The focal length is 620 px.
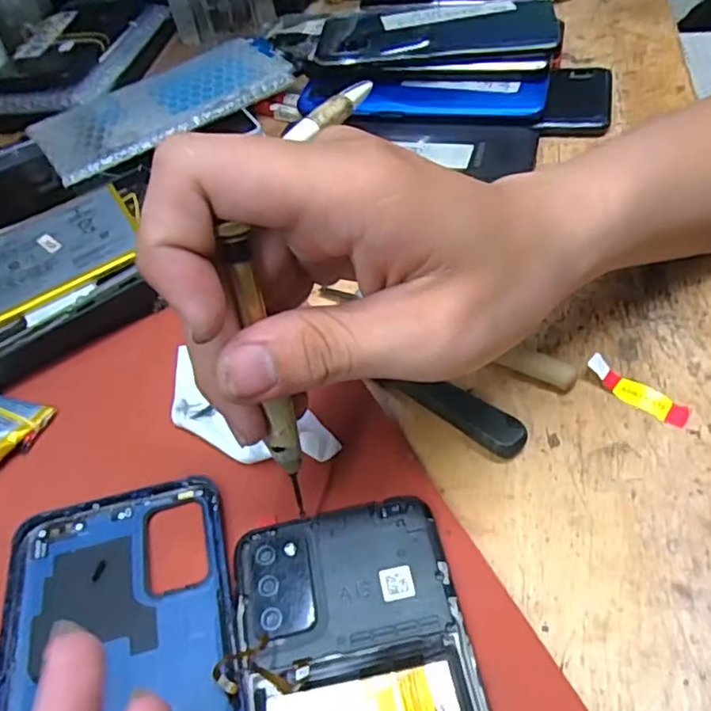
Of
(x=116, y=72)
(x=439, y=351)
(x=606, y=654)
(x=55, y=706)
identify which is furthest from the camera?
(x=116, y=72)

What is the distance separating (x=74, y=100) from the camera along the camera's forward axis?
1.485 ft

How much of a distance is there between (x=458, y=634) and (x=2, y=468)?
0.20 meters

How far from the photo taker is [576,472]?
23.6 cm

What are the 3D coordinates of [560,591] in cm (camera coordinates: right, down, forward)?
(6.9, 8.0, 20.9)

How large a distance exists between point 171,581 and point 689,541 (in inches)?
7.14

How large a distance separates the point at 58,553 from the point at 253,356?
0.411 feet

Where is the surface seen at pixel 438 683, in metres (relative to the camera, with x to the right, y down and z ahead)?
(0.024, 0.097, 0.182)

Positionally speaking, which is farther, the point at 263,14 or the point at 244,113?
the point at 263,14

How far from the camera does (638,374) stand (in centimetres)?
26.1

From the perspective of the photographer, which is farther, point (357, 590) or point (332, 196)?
point (357, 590)

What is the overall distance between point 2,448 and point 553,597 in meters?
0.23

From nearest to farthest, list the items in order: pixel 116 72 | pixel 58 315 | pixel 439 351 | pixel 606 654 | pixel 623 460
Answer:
1. pixel 439 351
2. pixel 606 654
3. pixel 623 460
4. pixel 58 315
5. pixel 116 72

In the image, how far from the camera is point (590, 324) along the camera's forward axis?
281mm

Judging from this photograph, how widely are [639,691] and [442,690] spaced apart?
61 mm

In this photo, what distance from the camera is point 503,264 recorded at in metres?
0.17

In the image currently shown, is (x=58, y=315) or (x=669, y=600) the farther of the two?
(x=58, y=315)

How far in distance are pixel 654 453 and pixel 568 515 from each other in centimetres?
4.4

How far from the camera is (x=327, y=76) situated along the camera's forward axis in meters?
0.41

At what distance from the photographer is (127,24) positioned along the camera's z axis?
0.52 metres

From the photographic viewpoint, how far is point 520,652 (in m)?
0.19

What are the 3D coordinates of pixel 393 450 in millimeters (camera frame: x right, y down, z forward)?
(15, 38, 246)

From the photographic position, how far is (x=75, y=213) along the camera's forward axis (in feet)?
1.08
